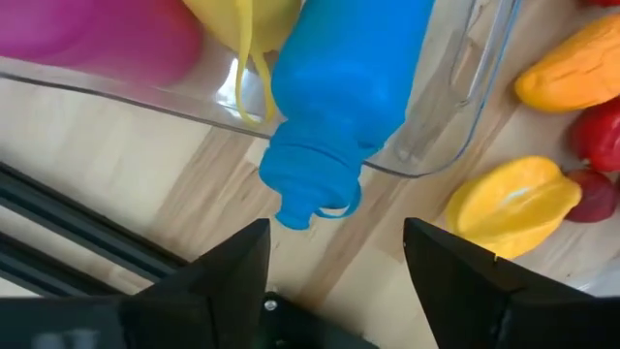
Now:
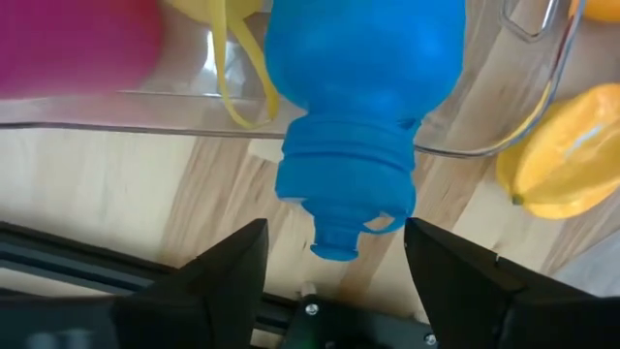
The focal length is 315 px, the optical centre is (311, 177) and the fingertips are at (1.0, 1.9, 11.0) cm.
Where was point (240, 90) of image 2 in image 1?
[249, 103]
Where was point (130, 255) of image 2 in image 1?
[123, 227]
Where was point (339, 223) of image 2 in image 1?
[302, 200]
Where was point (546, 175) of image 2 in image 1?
[482, 219]
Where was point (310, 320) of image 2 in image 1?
[266, 316]
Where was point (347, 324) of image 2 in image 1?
[300, 327]
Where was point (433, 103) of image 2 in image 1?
[385, 134]
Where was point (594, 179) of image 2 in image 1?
[519, 227]
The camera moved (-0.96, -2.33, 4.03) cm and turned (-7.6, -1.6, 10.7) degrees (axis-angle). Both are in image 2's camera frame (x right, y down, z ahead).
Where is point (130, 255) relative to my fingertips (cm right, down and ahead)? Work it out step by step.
Same point in image 1: (123, 227)
Lens distortion: small
With the camera's turn undone = (123, 227) rotated by (7.6, 1.6, -10.7) degrees = (146, 217)
Disparity in y = 217 - 255 = -38 px
Pixels from centre = 217 - 177 = 40 px
Depth = (focal length * move down - pixels from centre * move ahead) / disparity = (315 * (-2.33) - 40 * 4.03) / (-38) = (-733.95 - 161.2) / (-38) = -895.15 / (-38) = 23.6 cm
Right of the camera ≈ -13.8 cm
Down from the camera ≈ 5.9 cm
Offset = (right, down, depth) - fingertips = (-13.8, 5.9, 23.6) - (1.0, 1.9, 11.0) = (-14.8, 4.0, 12.6) cm
Would closing now pinch that exact spot? no
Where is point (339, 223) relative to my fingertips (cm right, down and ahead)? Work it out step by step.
Same point in image 1: (302, 200)
Lens distortion: small
With the camera's turn undone = (302, 200) rotated by (7.6, 1.6, -10.7) degrees = (311, 159)
Disparity in y = 159 - 223 = -64 px
Pixels from centre = 159 - 177 = -18 px
Depth = (focal length * move down - pixels from centre * move ahead) / disparity = (315 * (-2.33) - (-18) * 4.03) / (-64) = (-733.95 - (-72.54)) / (-64) = -661.41 / (-64) = 10.3 cm
Right of the camera = (x - centre x) * depth / focal length = (339 - 311) * 10.3 / 315 = 0.9 cm
Down from the camera = (y - centre y) * depth / focal length = (223 - 177) * 10.3 / 315 = 1.5 cm
Offset = (right, down, depth) - fingertips = (0.9, 1.5, 10.3) - (1.0, 1.9, 11.0) = (-0.1, -0.4, -0.7) cm
Would closing now pinch that exact spot? yes
